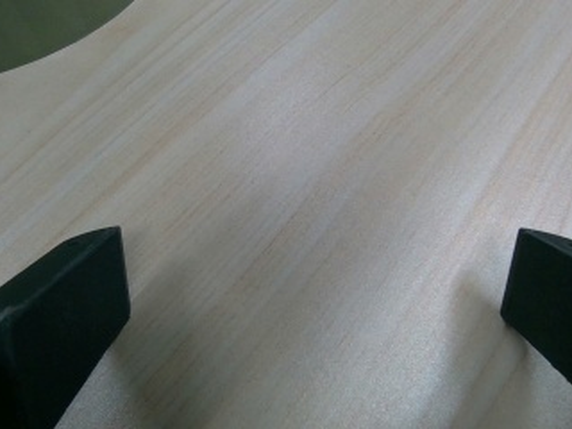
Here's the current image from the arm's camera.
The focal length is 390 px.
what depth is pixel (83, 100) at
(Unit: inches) 5.0 in.
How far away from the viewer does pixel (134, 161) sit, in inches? Roughly 4.6 in from the viewpoint.
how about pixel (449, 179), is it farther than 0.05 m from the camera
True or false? True
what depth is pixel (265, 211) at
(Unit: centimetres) Its depth is about 11.0 cm.
